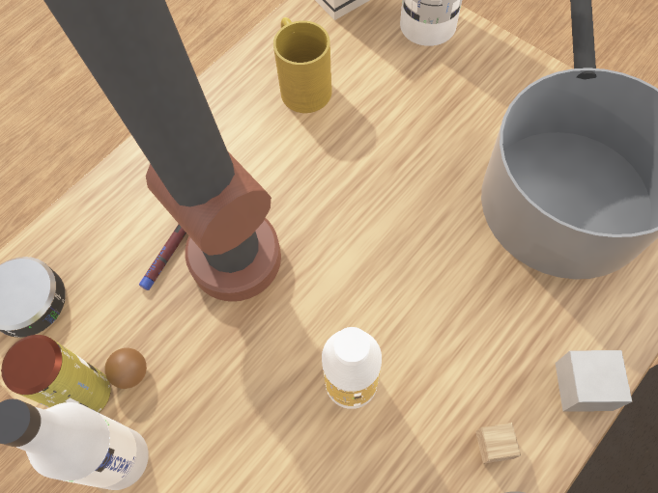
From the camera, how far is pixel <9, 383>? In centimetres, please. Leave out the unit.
54.1
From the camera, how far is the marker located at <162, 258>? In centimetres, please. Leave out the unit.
71.8
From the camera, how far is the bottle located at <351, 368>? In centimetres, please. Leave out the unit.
54.7
